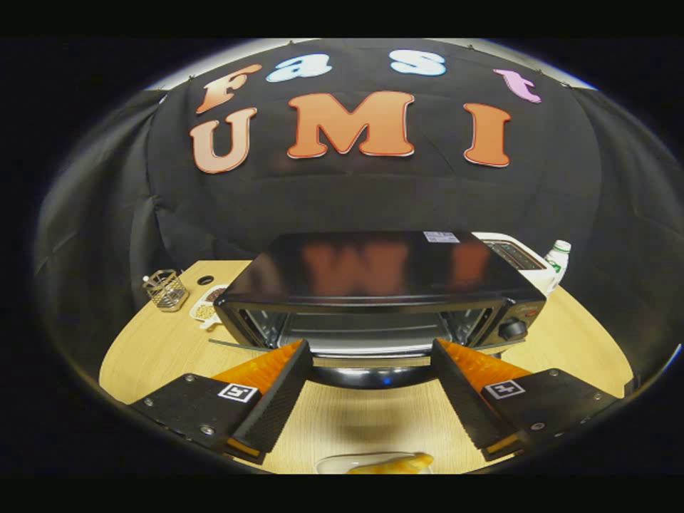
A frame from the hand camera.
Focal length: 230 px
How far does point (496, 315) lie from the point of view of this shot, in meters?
0.216 m
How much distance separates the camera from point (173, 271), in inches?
23.4 in
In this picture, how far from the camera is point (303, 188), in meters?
0.739 m
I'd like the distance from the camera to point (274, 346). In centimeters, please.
31.6 cm
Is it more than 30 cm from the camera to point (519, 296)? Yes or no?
No
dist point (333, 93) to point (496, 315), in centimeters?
77.0 cm
